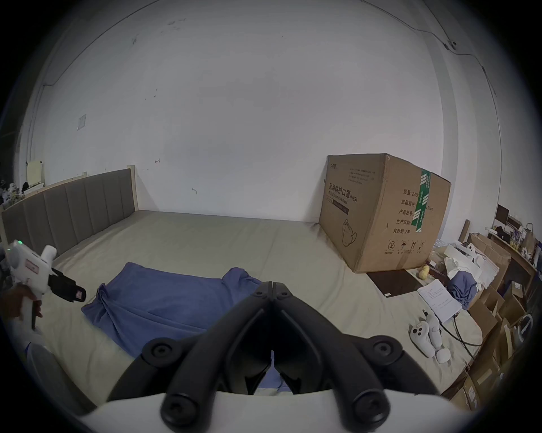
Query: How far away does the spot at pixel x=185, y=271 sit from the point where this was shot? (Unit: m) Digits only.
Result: 0.517
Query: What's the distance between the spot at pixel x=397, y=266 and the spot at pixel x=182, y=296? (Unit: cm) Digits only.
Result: 90.5
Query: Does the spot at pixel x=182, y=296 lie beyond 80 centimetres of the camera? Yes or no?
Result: no
